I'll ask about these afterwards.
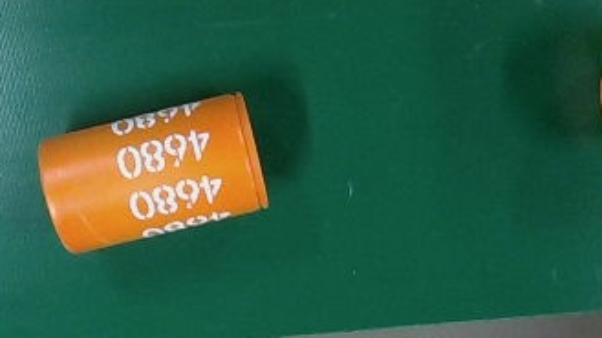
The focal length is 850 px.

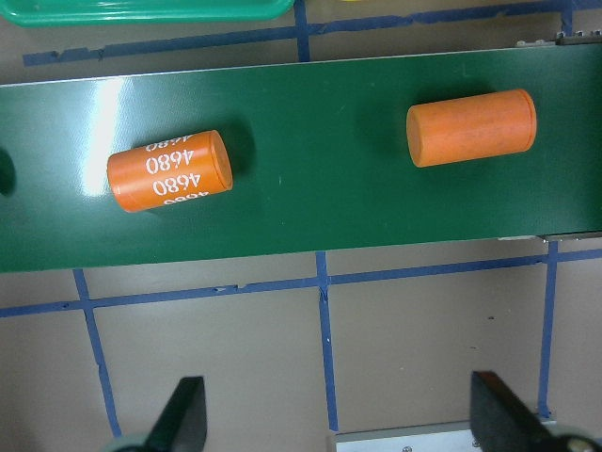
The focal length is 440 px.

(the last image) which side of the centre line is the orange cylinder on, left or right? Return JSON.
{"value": "right"}
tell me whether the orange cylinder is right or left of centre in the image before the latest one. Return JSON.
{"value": "left"}
